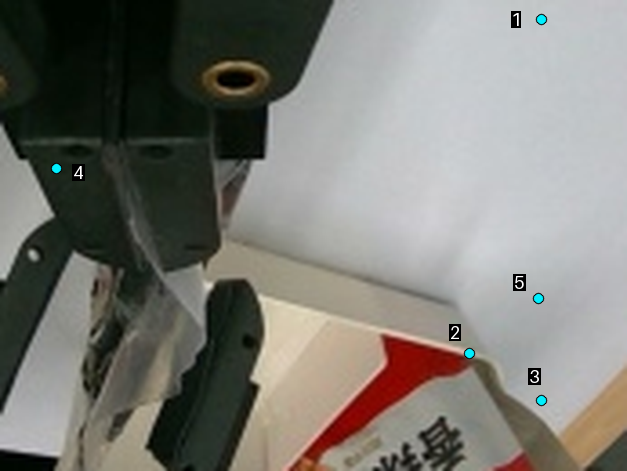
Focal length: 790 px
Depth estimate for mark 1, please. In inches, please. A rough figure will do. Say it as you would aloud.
Fifteen inches
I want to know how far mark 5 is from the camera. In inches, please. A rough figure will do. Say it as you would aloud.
Twenty-one inches
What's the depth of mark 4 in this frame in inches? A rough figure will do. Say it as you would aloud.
Three inches
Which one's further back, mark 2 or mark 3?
Mark 3
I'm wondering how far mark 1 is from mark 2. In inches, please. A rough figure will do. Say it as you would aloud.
Seven inches
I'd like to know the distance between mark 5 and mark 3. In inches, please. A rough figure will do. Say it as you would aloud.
Four inches
